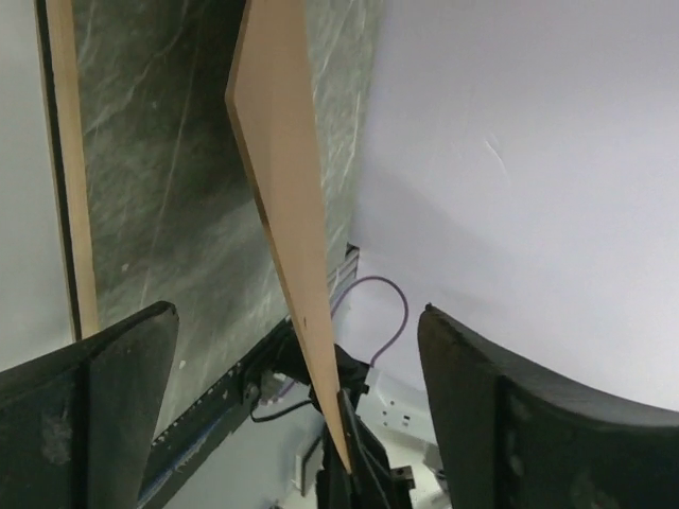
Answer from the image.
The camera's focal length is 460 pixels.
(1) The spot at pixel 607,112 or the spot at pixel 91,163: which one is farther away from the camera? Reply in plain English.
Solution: The spot at pixel 607,112, by depth.
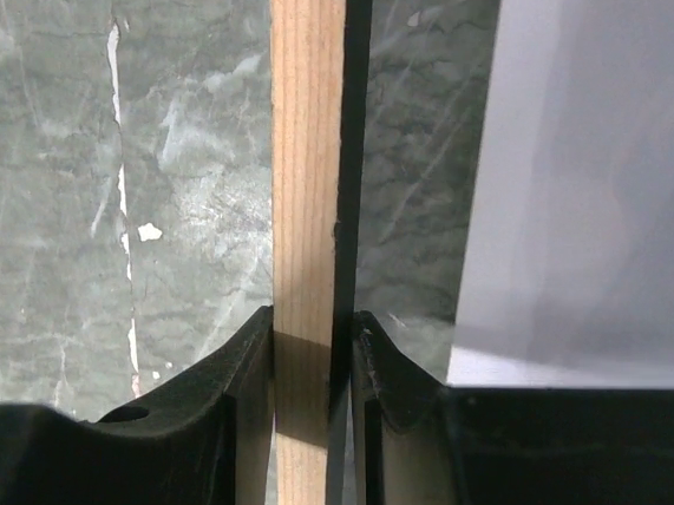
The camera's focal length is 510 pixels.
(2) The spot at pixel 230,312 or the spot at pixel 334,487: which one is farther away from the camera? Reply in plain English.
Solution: The spot at pixel 230,312, by depth.
